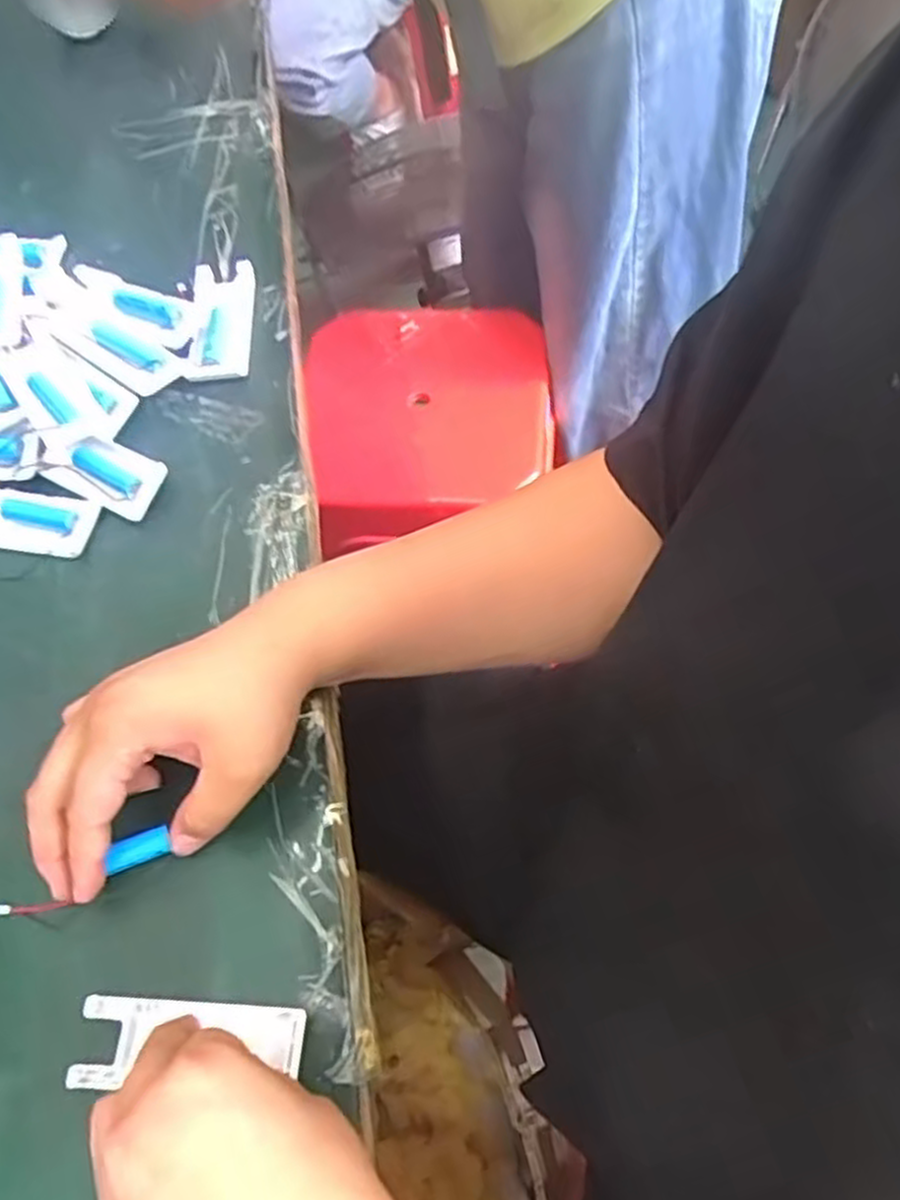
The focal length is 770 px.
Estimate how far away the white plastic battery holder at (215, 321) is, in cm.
52.9
